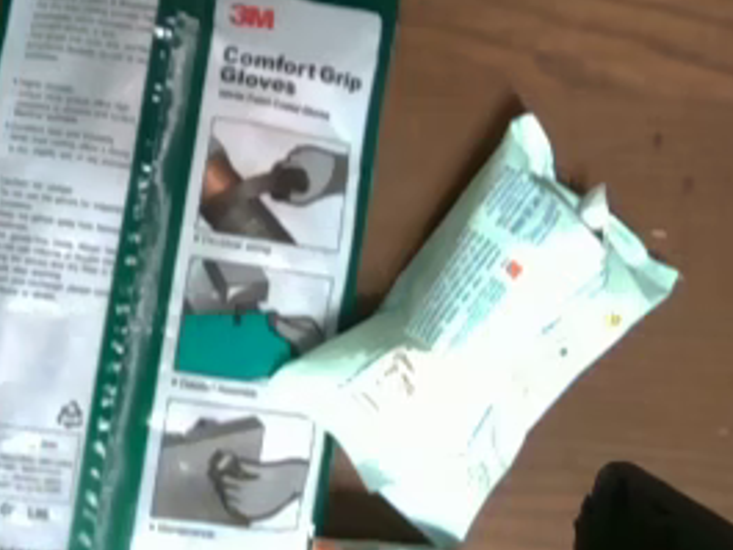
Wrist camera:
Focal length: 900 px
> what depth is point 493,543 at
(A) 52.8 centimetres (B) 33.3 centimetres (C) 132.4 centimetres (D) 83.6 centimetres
B
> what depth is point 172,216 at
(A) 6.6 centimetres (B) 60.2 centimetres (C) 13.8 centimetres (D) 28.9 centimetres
D
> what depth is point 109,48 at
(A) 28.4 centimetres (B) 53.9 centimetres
A
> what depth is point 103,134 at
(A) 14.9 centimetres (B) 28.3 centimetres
B
